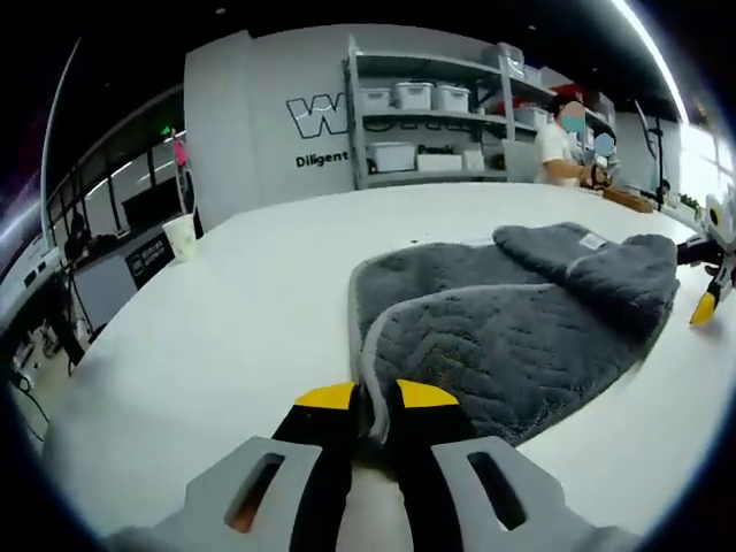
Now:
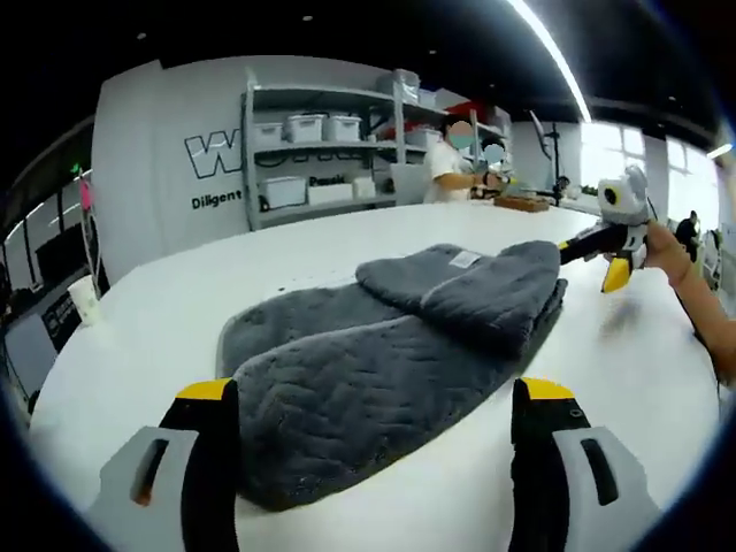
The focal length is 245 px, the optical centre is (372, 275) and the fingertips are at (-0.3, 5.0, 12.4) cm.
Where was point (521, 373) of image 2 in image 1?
[645, 357]
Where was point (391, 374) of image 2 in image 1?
[545, 337]
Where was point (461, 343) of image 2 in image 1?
[601, 318]
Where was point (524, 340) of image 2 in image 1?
[657, 325]
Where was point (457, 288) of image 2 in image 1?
[596, 264]
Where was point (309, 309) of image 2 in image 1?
[456, 262]
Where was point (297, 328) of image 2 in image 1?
[448, 278]
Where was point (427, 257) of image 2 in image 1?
[557, 232]
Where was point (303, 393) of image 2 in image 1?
[465, 346]
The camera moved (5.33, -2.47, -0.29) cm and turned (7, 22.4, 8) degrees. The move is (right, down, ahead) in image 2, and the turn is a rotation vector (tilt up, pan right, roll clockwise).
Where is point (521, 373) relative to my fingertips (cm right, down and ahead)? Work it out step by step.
Same point in image 1: (645, 357)
Lens distortion: too large to triangulate
Estimated depth: about 15.7 cm
Right of the camera: about 11.8 cm
Down from the camera: about 7.8 cm
From the fingertips = (right, down, depth) - fingertips = (11.8, 7.8, 15.7) - (-0.3, 5.0, 12.4) = (12.1, 2.8, 3.3) cm
Would the fingertips close on that exact spot? no
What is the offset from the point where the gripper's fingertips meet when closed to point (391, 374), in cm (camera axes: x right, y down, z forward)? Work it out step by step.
Same point in image 1: (545, 337)
Lens distortion: too large to triangulate
Estimated depth: about 17.1 cm
Right of the camera: about 1.4 cm
Down from the camera: about 7.3 cm
From the fingertips = (right, down, depth) - fingertips = (1.4, 7.3, 17.1) - (-0.3, 5.0, 12.4) = (1.7, 2.3, 4.7) cm
Would the fingertips close on that exact spot? no
